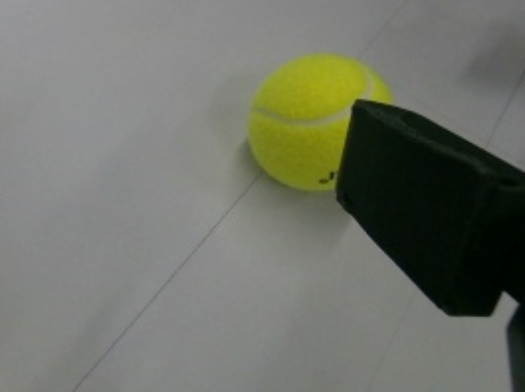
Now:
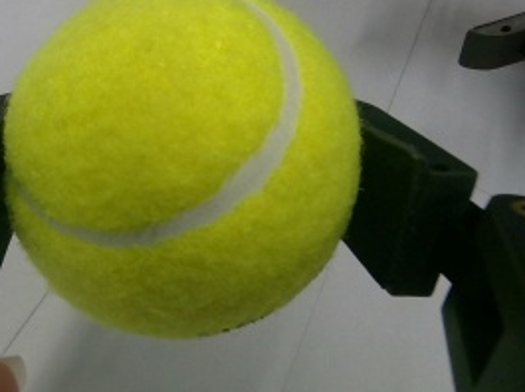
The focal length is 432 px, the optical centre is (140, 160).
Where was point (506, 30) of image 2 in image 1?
moved
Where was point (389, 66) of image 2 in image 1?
[495, 94]
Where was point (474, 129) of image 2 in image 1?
out of view
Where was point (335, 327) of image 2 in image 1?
hidden
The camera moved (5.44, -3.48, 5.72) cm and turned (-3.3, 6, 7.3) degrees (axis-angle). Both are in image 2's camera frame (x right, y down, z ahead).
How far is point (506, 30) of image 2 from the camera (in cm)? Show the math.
Same point in image 1: it moved, so can't triangulate
Estimated depth: about 16.9 cm
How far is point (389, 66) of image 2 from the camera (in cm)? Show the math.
Same point in image 1: (495, 94)
Lens distortion: small
Corrected for the turn = (495, 94) rotated by (3.3, -6, -7.3) degrees = (417, 35)
Parallax in y = 35 - 66 = -31 px
Pixels from centre = 35 - 160 = -125 px
Depth = (focal length * move down - pixels from centre * move ahead) / parallax = (432 * (-3.48) - (-125) * 5.72) / (-31) = (-1503.36 - (-715)) / (-31) = -788.36 / (-31) = 25.4 cm
